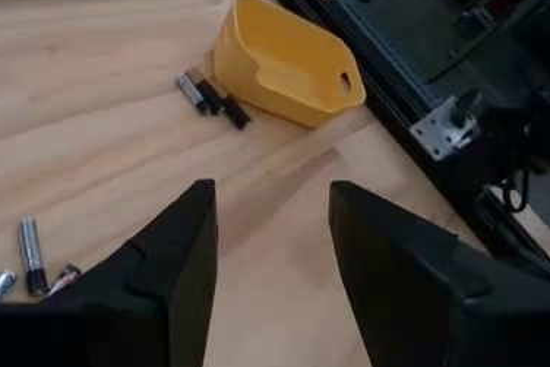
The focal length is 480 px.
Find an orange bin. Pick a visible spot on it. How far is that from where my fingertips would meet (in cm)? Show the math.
Where the fingertips would meet: at (273, 201), depth: about 11.0 cm
Orange bin: at (287, 70), depth: about 53.4 cm
Ahead = object depth - fingertip depth = 53.4 - 11.0 = 42.4 cm
Right of the fingertips: about 5.5 cm
Down from the fingertips: about -7.2 cm
Total distance = sqrt(ahead^2 + right^2 + down^2) = sqrt(42.4^2 + 5.5^2 + (-7.2)^2) = 43.4 cm
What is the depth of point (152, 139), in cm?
37.6
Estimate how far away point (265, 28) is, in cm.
50.8
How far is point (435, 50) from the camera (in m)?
3.231
